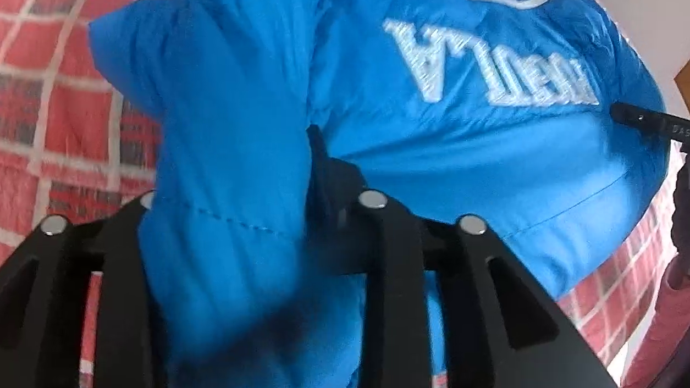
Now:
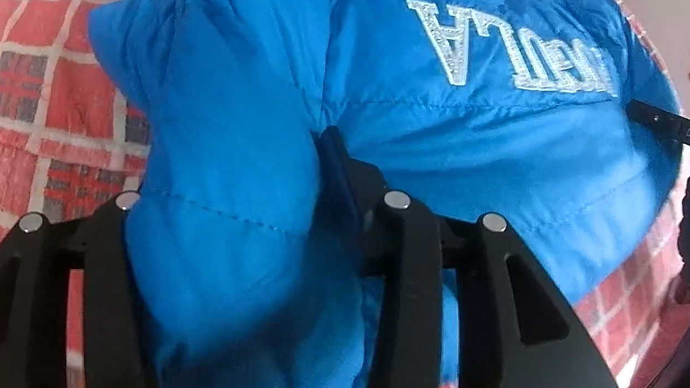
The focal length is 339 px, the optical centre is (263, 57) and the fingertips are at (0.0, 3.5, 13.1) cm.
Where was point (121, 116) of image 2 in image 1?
[116, 139]
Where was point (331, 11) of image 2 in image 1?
[316, 25]
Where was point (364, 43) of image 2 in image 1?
[347, 56]
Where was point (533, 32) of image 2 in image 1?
[510, 49]
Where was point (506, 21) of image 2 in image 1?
[482, 40]
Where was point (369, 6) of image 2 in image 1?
[352, 22]
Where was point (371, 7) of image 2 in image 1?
[354, 23]
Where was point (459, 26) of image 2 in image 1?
[436, 46]
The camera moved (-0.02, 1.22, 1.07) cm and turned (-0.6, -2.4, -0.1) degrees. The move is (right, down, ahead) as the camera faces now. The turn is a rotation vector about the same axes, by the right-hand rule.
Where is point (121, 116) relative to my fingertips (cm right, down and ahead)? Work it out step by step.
Same point in image 1: (116, 139)
Lens distortion: too large to triangulate
Depth by eye ≈ 15.4 cm
Right of the camera ≈ -7.0 cm
Down from the camera ≈ 2.9 cm
Offset = (right, down, depth) − fingertips = (-7.0, 2.9, 15.4) − (0.0, 3.5, 13.1) = (-7.0, -0.6, 2.3) cm
Between the fingers? no
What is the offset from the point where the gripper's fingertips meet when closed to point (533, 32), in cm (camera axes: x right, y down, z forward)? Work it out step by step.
Same point in image 1: (510, 49)
Lens distortion: too large to triangulate
Depth by eye ≈ 17.0 cm
Right of the camera ≈ 17.8 cm
Down from the camera ≈ -1.6 cm
Offset = (right, down, depth) − fingertips = (17.8, -1.6, 17.0) − (0.0, 3.5, 13.1) = (17.8, -5.1, 3.9) cm
Between the fingers? no
